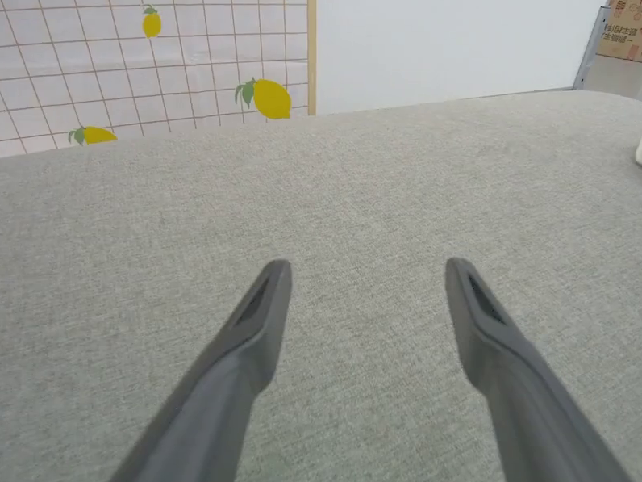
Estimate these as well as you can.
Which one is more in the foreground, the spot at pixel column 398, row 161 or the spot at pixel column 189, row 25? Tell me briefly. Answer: The spot at pixel column 398, row 161 is nearer the lens.
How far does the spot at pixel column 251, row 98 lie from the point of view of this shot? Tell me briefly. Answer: It's 32.7 in away.
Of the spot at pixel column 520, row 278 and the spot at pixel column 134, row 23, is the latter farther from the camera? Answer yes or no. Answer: Yes.
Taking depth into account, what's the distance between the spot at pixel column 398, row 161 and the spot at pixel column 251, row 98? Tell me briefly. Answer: Just about 24.8 in.
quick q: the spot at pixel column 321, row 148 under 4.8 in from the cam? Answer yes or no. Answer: No.
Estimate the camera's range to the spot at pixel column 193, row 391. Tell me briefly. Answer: I'd say 2.7 in.
